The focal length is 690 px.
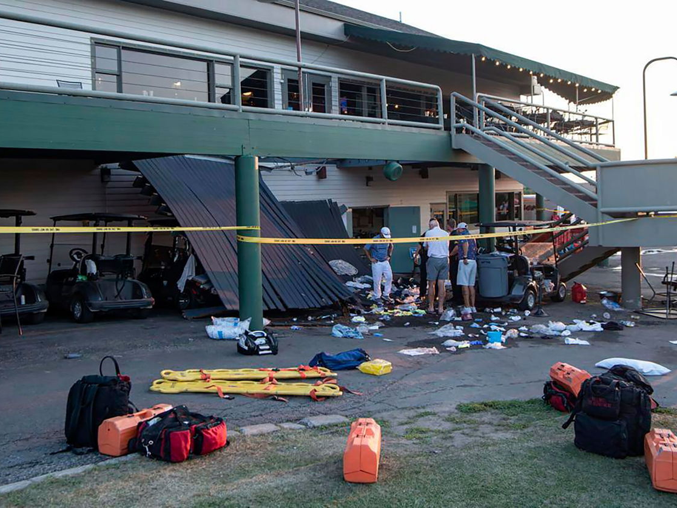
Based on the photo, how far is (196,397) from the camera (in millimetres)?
7777

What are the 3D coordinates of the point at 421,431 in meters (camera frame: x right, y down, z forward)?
(0.79, 1.69, 6.52)

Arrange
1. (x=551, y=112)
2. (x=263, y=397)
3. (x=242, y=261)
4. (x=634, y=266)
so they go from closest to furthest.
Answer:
(x=263, y=397), (x=242, y=261), (x=634, y=266), (x=551, y=112)

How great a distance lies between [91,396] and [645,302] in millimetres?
12821

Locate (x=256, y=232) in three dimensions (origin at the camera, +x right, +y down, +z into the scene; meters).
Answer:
(-1.41, -0.37, 11.74)

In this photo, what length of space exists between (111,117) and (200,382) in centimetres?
429

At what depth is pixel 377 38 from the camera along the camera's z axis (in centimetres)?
1876

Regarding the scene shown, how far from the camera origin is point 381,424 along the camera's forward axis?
6.77m

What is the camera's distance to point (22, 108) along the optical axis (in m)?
9.09

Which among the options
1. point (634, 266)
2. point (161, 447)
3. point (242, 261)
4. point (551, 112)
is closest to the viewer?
point (161, 447)

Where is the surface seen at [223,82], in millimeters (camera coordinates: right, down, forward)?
(-2912, -4334, 17381)

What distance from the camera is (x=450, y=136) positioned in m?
15.8

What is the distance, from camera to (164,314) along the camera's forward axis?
14.3m

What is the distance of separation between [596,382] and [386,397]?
8.75 ft

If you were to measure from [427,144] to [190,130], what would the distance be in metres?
6.12

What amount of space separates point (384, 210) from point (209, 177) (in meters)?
7.85

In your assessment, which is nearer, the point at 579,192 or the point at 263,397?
the point at 263,397

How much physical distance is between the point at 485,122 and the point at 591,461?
15509mm

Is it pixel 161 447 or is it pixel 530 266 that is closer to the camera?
pixel 161 447

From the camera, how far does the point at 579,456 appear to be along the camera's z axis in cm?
569

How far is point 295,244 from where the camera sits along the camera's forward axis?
1537cm

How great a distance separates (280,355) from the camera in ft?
32.9

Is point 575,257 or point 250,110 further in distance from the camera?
point 575,257
